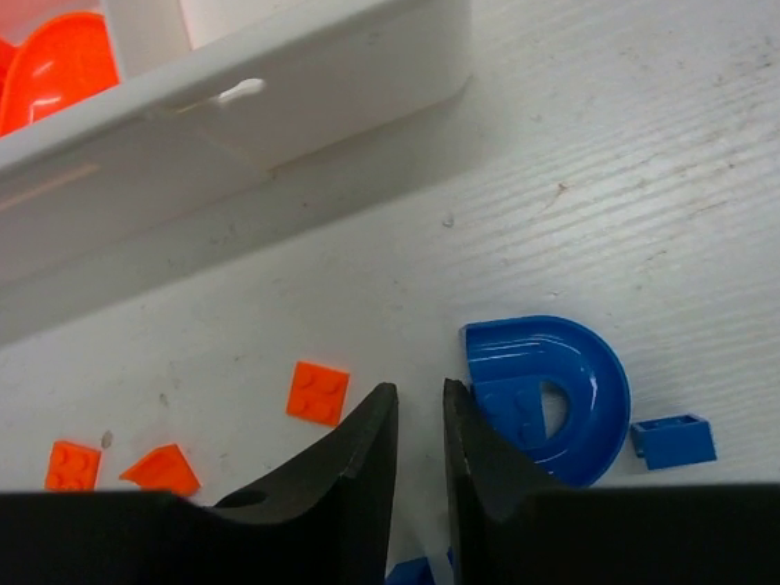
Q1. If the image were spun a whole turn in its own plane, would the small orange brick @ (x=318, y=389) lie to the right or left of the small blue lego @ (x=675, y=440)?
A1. left

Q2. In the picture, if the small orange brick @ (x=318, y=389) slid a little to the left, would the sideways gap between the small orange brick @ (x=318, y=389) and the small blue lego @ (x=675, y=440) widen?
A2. yes

